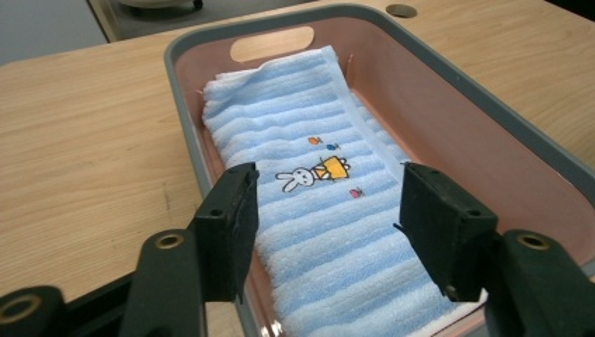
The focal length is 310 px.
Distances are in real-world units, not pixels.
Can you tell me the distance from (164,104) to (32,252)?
17.3 cm

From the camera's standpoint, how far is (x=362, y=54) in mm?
306

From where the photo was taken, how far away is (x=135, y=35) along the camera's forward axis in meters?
1.49

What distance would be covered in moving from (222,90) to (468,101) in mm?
197

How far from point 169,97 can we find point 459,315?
1.067 ft

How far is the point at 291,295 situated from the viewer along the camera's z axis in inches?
7.15

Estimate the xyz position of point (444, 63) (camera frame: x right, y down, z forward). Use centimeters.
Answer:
(11.0, -7.9, 22.7)

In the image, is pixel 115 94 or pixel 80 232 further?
pixel 115 94

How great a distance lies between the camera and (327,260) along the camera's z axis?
198 mm

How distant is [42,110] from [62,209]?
0.467 ft

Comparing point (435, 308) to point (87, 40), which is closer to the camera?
point (435, 308)

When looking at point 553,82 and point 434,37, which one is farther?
point 434,37

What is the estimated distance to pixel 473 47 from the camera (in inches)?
16.15

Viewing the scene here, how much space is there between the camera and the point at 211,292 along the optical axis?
75 millimetres

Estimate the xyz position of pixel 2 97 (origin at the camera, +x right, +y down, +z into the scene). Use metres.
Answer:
(-0.320, -0.077, 0.328)

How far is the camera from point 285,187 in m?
0.23

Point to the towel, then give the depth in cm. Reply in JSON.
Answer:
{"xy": [295, 120], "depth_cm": 27.7}

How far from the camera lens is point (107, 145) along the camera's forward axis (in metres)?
0.29
